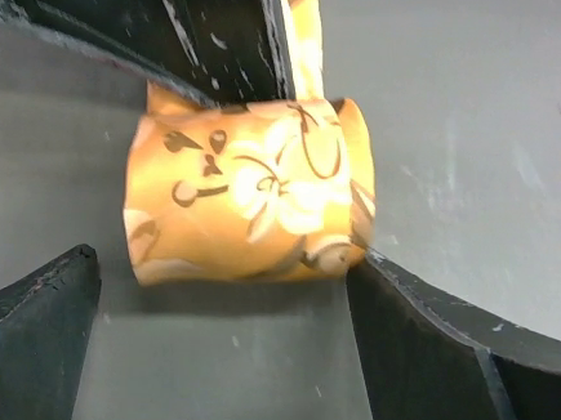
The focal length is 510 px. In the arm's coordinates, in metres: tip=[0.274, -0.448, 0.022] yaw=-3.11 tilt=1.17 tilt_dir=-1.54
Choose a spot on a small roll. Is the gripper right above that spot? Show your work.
Small roll: at (254, 192)
Going straight down, the gripper lands at: (220, 257)
Offset right in the image ~ 0.008 m
Offset up in the image ~ 0.009 m
Image right, in the arm's axes = (cos(yaw), sin(yaw)) = (cos(-3.11), sin(-3.11)) = (-1.000, -0.032)
Image up, in the arm's axes = (-sin(yaw), cos(yaw)) = (0.032, -1.000)
Move = offset right * image right + offset up * image up = 0.008 * (-1.000, -0.032) + 0.009 * (0.032, -1.000) = (-0.008, -0.009) m
Goal = tip + move = (0.274, -0.448) + (-0.008, -0.009) = (0.266, -0.457) m
Length of the move = sqrt((-0.008)**2 + (-0.009)**2) = 0.012 m
Lined up (within 0.02 m)? 0.012 < 0.02, so yes
